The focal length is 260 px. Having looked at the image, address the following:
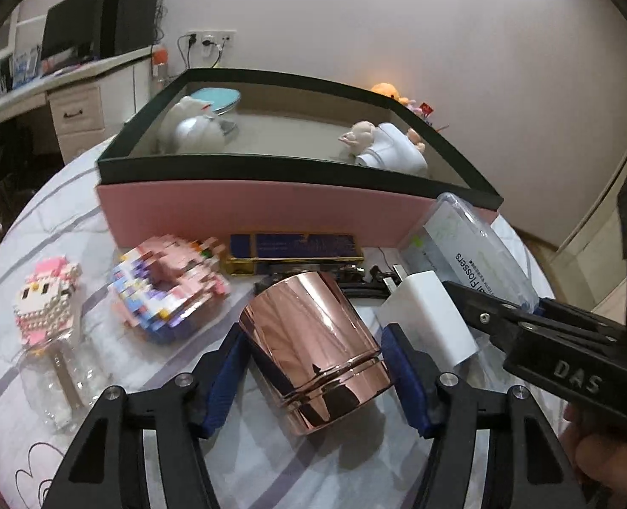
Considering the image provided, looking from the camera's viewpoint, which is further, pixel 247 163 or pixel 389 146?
pixel 389 146

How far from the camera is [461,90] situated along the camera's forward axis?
1.071m

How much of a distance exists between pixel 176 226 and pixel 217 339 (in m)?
0.065

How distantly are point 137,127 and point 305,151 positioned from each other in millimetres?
159

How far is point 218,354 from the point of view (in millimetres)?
85

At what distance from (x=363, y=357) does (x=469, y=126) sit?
168.3 cm

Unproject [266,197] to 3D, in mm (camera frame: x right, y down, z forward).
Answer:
(-24, -29, 131)

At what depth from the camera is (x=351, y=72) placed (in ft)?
3.464

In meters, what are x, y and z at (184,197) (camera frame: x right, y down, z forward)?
(-0.064, -0.029, 0.118)

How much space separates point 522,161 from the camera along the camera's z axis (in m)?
1.363

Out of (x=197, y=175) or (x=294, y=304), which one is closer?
(x=294, y=304)

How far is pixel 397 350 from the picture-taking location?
90 mm

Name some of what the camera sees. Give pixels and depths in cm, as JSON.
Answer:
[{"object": "flosser box", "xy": [473, 253], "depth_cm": 12.2}, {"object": "white charger", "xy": [431, 321], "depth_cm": 10.8}, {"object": "rose-gold metal cup", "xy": [316, 355], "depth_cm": 8.0}, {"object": "navy-and-gold case", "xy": [294, 253], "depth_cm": 14.4}, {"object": "pink brick donut", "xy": [171, 282], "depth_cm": 10.6}]

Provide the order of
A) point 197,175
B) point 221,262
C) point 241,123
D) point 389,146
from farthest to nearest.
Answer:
point 241,123, point 389,146, point 221,262, point 197,175

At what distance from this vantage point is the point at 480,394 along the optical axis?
64 millimetres

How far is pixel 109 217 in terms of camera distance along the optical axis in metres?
0.112

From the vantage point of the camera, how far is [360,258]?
15.5 cm

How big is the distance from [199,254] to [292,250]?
0.167 ft
